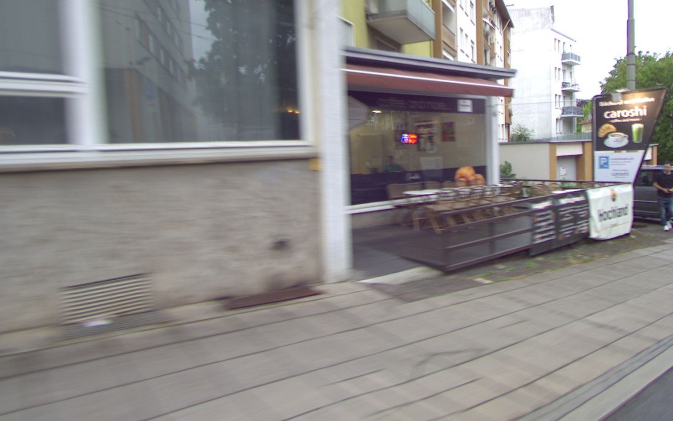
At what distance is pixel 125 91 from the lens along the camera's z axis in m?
4.84

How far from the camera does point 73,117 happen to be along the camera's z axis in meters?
4.35

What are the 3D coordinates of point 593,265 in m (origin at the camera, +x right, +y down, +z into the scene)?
(4.13, 0.85, 7.36)

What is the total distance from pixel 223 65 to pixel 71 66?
1571mm

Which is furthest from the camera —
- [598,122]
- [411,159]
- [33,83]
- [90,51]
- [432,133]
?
[411,159]

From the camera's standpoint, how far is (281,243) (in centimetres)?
534

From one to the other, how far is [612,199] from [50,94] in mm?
9212

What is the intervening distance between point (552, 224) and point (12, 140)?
733 cm

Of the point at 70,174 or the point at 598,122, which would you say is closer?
the point at 70,174

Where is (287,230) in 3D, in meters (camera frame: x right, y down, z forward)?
(-0.55, 0.22, 5.50)

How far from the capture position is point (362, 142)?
15.3 metres

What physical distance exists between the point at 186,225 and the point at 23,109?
172 centimetres

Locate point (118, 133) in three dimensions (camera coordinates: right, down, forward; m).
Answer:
(-2.11, -0.72, 4.69)

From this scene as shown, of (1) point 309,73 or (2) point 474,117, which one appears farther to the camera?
(2) point 474,117

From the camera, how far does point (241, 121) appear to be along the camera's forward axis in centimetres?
559

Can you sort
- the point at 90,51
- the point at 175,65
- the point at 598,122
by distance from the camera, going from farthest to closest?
the point at 598,122 → the point at 175,65 → the point at 90,51

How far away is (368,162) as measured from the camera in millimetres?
15341

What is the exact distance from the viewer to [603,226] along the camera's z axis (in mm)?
8674

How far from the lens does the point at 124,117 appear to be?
4787mm

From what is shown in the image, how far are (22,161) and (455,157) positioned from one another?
1063 cm

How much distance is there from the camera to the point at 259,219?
209 inches

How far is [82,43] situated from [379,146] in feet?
37.5

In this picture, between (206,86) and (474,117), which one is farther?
(474,117)
